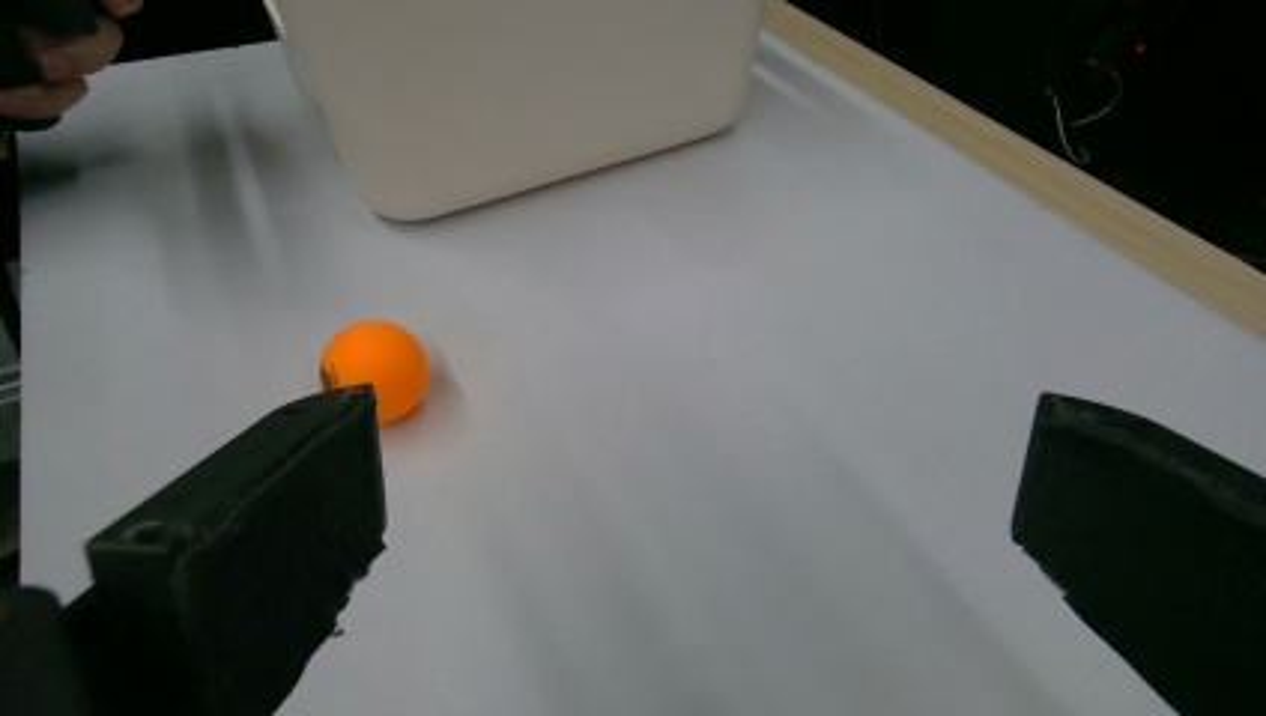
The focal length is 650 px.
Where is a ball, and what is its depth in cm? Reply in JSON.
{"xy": [374, 368], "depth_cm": 23.8}
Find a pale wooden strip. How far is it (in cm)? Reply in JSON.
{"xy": [1031, 162], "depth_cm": 43.5}
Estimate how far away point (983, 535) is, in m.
0.235
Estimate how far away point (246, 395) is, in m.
0.267
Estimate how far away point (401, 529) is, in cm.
23.1
